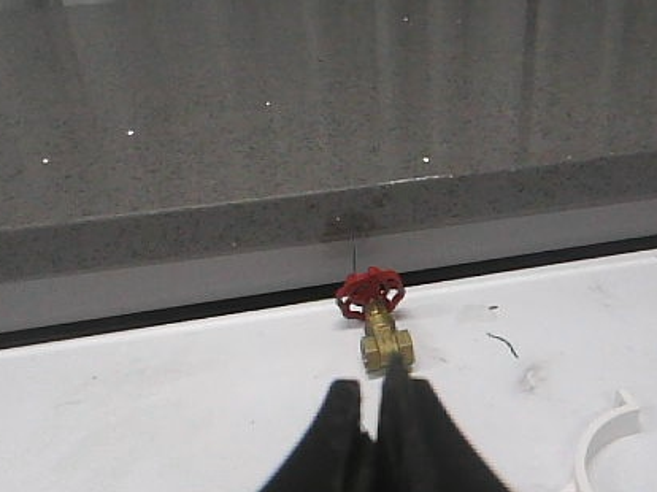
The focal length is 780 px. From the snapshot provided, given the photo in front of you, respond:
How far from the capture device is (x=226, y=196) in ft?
1.872

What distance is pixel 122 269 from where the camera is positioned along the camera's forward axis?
0.581 meters

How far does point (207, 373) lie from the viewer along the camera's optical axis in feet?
1.801

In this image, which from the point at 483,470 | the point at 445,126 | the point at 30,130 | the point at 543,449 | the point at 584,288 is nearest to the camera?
the point at 483,470

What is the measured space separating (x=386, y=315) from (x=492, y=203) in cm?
12.7

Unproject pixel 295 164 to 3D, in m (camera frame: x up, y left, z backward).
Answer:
(0.064, 0.025, -0.611)

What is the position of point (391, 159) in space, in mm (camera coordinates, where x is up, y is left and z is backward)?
(68, -49, -608)

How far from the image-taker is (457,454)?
0.307ft

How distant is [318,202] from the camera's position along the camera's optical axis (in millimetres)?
572

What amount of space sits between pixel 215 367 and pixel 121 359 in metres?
0.070

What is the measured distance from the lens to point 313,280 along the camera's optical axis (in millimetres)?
616

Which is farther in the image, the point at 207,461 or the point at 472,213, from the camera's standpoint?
the point at 472,213

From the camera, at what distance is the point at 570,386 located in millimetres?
507

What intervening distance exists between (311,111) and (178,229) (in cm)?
20.0

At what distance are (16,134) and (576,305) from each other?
19.41 inches

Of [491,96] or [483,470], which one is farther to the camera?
[491,96]

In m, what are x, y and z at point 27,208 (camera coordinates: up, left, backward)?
(0.026, 0.213, -0.573)

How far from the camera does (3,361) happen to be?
22.79 inches

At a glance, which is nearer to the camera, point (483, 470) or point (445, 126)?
point (483, 470)

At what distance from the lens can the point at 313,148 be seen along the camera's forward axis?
0.636 m

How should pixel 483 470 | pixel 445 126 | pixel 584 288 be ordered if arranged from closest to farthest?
1. pixel 483 470
2. pixel 584 288
3. pixel 445 126

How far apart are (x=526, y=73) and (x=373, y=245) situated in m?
0.279

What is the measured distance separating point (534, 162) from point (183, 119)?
314 millimetres
